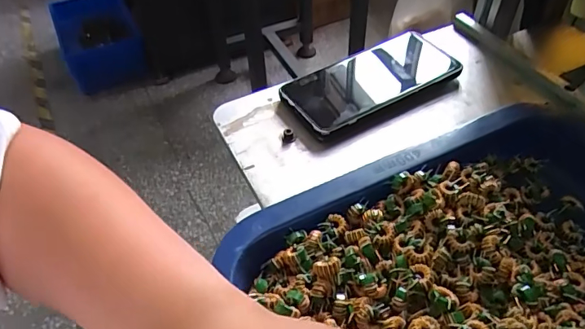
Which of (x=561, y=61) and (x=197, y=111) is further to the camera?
(x=197, y=111)

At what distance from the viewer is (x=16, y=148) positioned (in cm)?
26.9

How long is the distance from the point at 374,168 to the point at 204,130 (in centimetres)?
145.0

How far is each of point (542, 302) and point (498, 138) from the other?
12.7cm

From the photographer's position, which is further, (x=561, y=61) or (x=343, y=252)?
(x=561, y=61)

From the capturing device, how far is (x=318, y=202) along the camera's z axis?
29.3cm

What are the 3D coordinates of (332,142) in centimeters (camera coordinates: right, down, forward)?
(3.4, -1.9, 38.4)

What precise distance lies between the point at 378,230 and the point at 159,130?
61.04 inches

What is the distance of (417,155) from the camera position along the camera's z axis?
317 mm

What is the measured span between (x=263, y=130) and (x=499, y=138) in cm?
18.7

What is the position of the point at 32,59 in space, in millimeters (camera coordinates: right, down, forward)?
(-1196, -485, 2101)

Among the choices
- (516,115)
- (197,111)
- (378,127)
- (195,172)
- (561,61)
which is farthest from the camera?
(197,111)

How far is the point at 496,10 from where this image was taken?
477 millimetres

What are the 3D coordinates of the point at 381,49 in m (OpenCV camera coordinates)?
(0.089, -0.115, 0.455)

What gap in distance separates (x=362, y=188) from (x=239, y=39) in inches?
66.05

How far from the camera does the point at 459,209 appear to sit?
0.291 m

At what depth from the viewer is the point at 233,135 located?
393 mm

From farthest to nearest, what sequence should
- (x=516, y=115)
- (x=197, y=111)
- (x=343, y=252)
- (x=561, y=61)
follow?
(x=197, y=111) → (x=561, y=61) → (x=516, y=115) → (x=343, y=252)

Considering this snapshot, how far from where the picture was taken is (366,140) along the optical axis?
39.2 centimetres

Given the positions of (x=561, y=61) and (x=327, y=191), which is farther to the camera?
(x=561, y=61)

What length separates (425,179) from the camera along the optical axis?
0.303 m

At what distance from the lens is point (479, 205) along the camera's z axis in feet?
0.941

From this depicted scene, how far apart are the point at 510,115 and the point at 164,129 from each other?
153.9 cm
